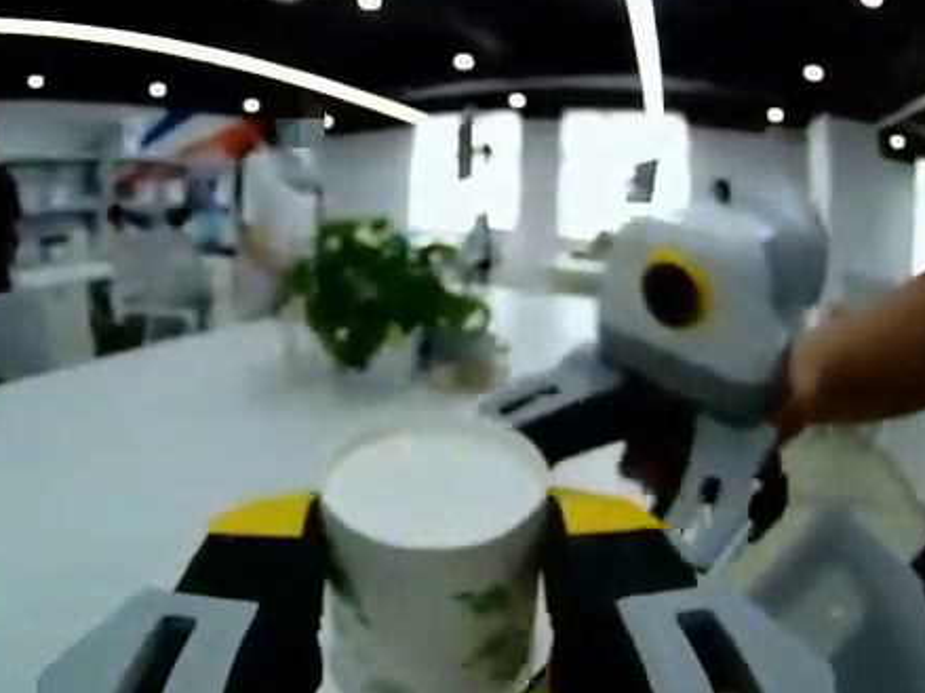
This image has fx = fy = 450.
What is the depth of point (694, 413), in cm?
14.8
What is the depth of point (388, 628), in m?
0.083
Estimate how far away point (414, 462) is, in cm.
10.1
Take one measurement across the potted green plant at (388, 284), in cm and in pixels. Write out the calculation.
Real size: about 29.2 cm
Edge pixels: (310, 329), (449, 249)
Size in the image = sqrt((449 - 310)^2 + (329 - 249)^2) = 160 px
